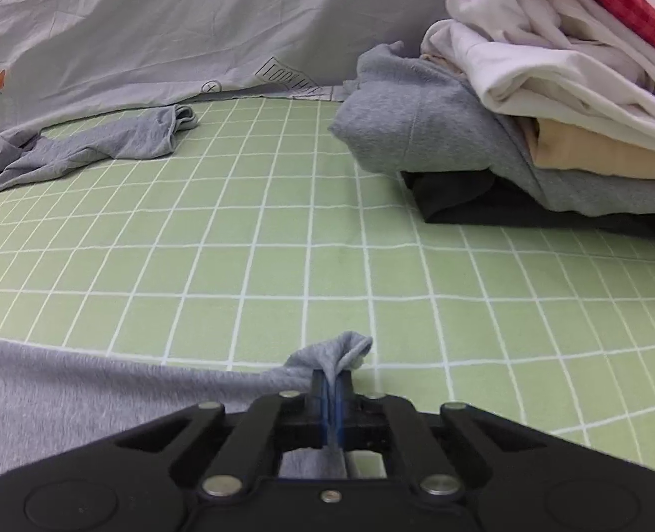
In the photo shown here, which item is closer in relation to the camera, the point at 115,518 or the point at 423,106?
the point at 115,518

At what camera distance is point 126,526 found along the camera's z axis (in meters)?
0.039

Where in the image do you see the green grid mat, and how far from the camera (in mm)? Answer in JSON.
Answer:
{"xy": [276, 250], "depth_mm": 248}

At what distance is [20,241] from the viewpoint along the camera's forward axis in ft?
0.857

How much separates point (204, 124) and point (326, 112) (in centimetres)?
15.1

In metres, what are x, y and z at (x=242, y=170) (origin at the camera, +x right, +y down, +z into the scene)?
(-0.078, -0.089, 0.329)

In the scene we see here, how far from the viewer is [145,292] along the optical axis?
0.218 m

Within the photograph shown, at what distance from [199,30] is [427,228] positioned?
0.431 metres

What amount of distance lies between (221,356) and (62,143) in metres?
0.404

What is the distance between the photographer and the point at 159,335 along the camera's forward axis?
0.195 meters

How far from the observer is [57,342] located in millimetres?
186

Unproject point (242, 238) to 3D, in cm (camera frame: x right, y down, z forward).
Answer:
(-6.0, -2.0, 25.7)

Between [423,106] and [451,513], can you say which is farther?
[423,106]

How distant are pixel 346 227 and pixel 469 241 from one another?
0.091 m

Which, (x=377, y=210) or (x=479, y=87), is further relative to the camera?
(x=377, y=210)

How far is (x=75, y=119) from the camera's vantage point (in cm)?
48.4

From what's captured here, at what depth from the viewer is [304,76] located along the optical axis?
45.9 cm

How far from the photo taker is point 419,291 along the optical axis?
22.2 centimetres
